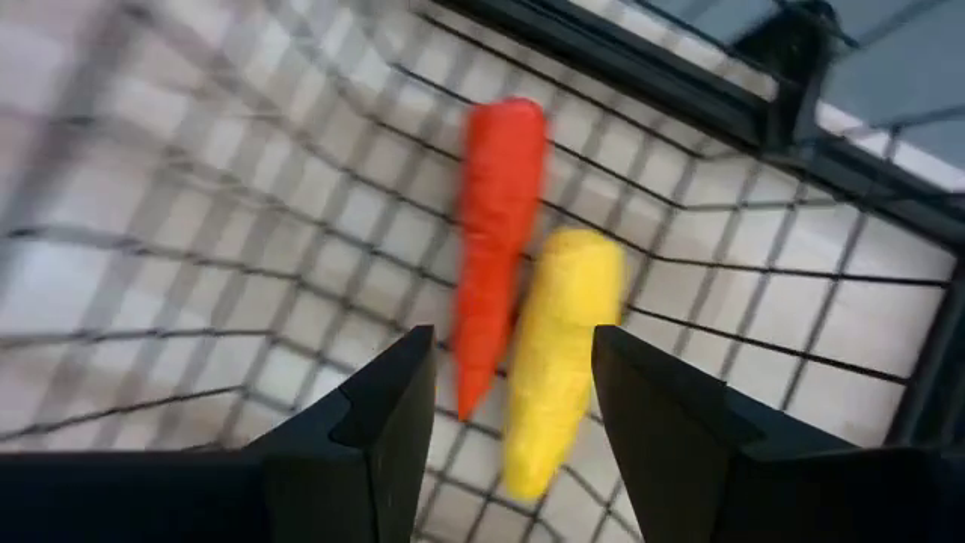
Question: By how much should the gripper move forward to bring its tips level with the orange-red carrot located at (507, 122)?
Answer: The forward offset of the orange-red carrot located at (507, 122) from the gripper's fingertips along the approach axis is 4.8 in.

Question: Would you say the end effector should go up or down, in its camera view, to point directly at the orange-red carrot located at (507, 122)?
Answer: Going by the hand-eye camera, the hand must shift toward the orange-red carrot located at (507, 122) up.

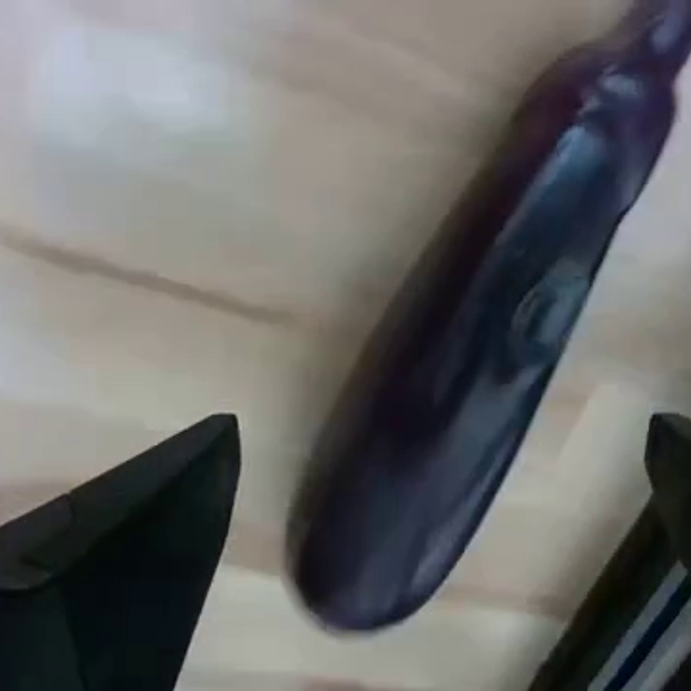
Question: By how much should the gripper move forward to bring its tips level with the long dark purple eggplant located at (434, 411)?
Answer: The forward offset of the long dark purple eggplant located at (434, 411) from the gripper's fingertips along the approach axis is 1.0 in.

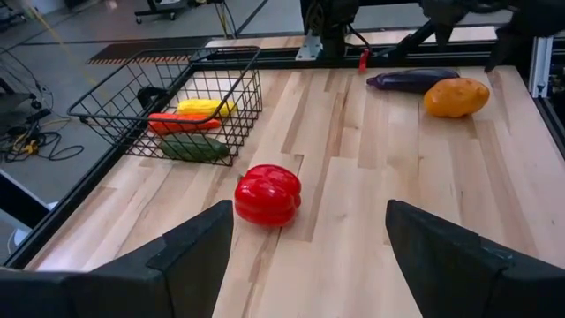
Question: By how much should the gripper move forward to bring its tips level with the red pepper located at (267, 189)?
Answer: The forward offset of the red pepper located at (267, 189) from the gripper's fingertips along the approach axis is 8.9 in.

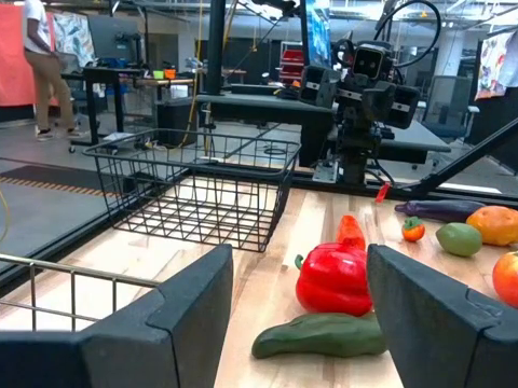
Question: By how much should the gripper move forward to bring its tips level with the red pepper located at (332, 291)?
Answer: The forward offset of the red pepper located at (332, 291) from the gripper's fingertips along the approach axis is 7.5 in.

